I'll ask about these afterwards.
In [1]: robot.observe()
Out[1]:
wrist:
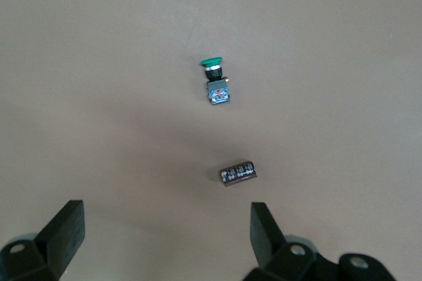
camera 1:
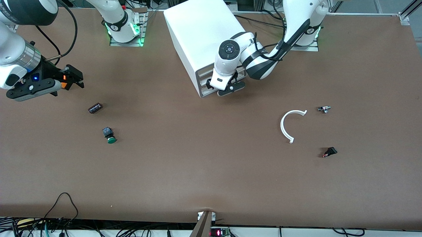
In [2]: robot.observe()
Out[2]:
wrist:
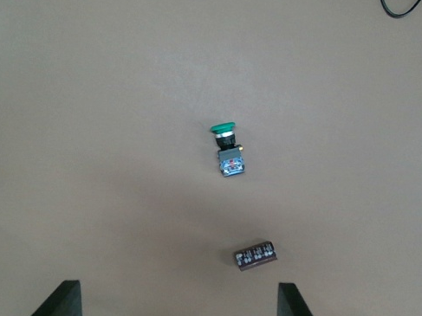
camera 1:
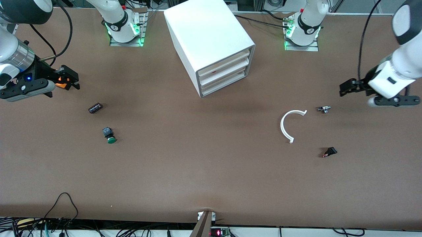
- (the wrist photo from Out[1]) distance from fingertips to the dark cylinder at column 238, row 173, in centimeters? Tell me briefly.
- Estimated at 36.6 cm.
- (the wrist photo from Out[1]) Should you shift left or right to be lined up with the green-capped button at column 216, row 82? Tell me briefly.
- Right, I think.
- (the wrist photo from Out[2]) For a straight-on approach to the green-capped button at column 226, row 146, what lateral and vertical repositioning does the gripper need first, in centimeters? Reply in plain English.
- 4.7 cm to the right and 5.4 cm up to line up with the green-capped button at column 226, row 146.
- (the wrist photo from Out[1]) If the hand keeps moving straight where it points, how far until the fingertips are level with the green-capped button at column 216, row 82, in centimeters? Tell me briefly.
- 33.3 cm or so.
